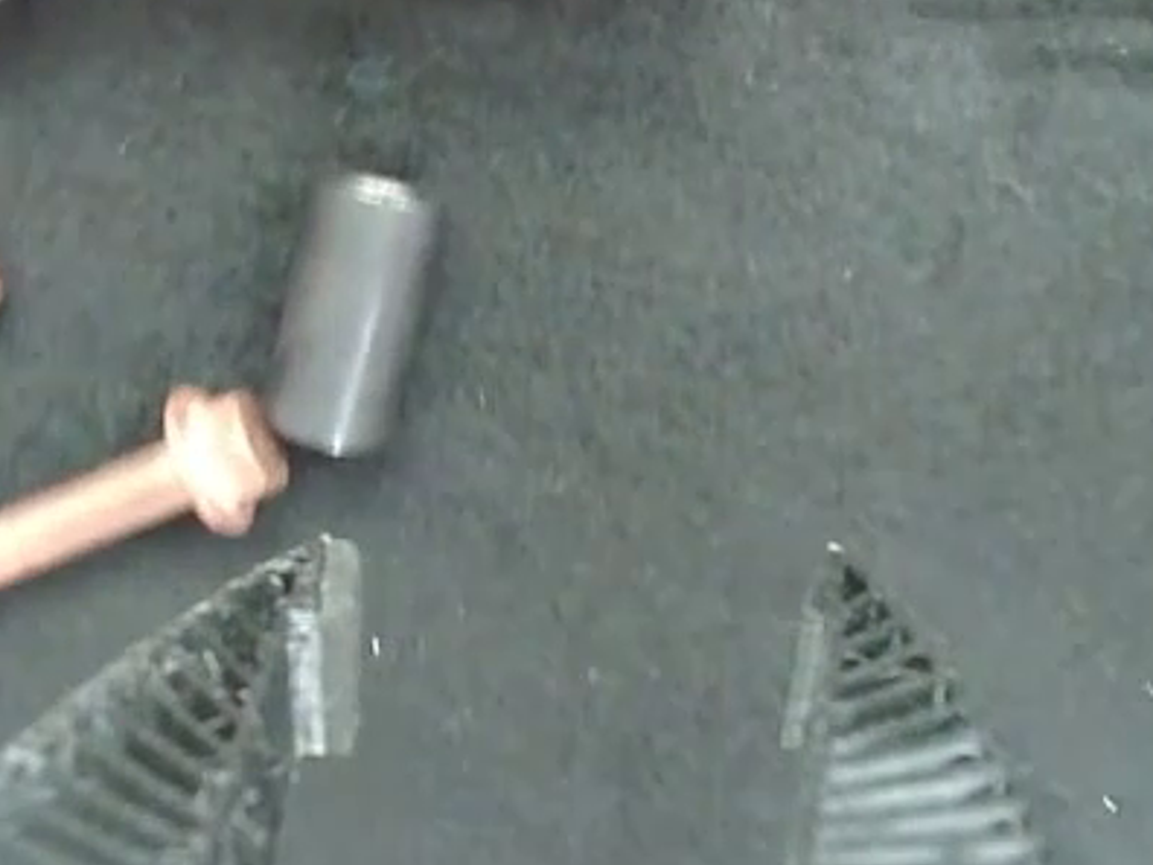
1. How wide is the lone sleeve seen at (350,313) from the gripper's point of view in meters?
approx. 0.018 m
2. What's the camera's distance to the lone sleeve seen at (350,313) in meters?
approx. 0.176 m
3. What's the range from the camera to the bolt seen at (30,531) in meters?
approx. 0.185 m
